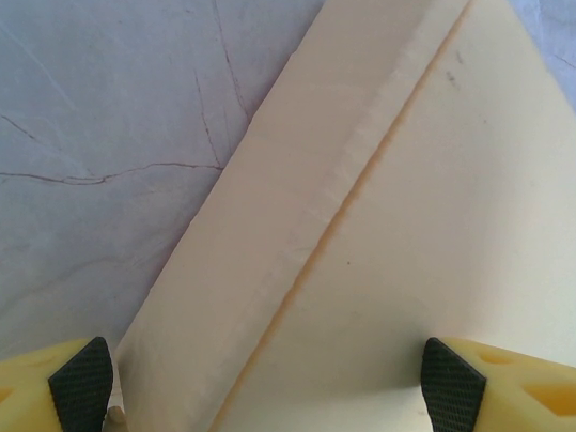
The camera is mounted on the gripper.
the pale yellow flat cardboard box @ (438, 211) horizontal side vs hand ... right
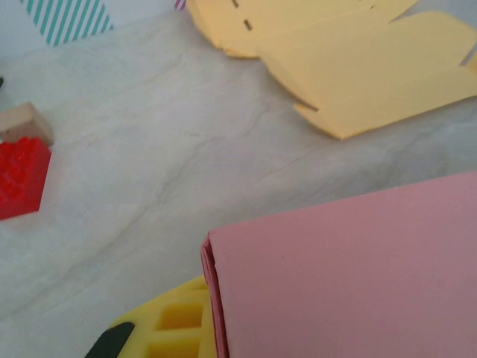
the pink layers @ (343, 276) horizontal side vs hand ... right
